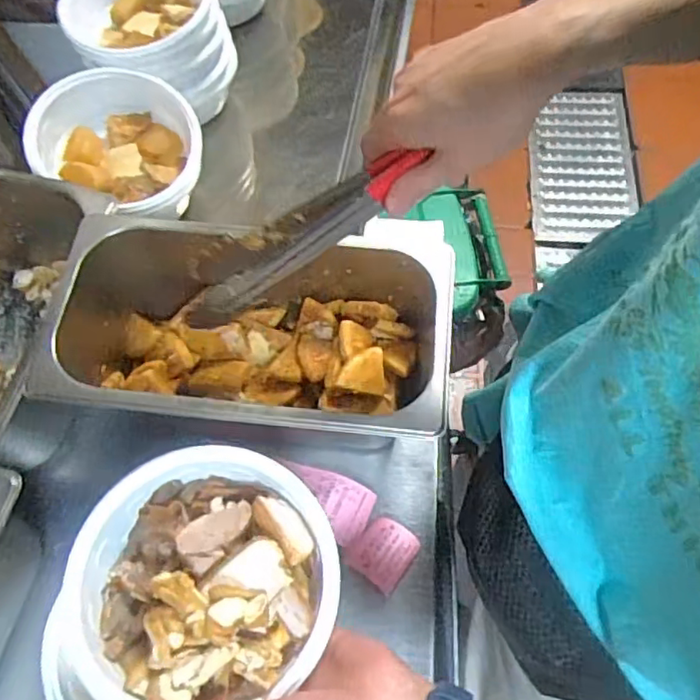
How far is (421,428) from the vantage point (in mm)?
448

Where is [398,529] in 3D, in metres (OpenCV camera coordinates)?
(0.043, 0.161, 0.548)

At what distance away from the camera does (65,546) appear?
556mm

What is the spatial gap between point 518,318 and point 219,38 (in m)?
0.463

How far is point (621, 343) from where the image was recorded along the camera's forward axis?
29.6 cm

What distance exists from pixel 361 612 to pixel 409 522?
3.50 inches

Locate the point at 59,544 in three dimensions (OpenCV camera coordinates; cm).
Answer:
(-26.5, 17.7, 55.6)

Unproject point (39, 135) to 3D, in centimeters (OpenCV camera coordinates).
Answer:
(-32.7, -22.6, 64.4)

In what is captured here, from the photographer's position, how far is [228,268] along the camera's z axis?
0.508m

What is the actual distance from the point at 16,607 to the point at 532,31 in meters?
0.588

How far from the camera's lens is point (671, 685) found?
11.65 inches

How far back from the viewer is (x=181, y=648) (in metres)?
0.375

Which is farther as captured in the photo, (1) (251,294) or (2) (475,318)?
(2) (475,318)

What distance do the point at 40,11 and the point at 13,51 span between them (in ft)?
0.263

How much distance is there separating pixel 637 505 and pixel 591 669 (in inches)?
6.94

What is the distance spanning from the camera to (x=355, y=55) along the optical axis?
0.830 metres

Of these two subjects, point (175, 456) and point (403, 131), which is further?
point (175, 456)

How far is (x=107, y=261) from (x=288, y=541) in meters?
0.306

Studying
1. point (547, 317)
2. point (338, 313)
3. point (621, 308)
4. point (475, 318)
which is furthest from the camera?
point (475, 318)

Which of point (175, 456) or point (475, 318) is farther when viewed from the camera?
point (475, 318)

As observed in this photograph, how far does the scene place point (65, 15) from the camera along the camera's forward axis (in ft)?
2.245

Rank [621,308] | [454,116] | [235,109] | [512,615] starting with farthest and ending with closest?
[235,109], [512,615], [454,116], [621,308]

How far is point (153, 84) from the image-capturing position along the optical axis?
0.652 m
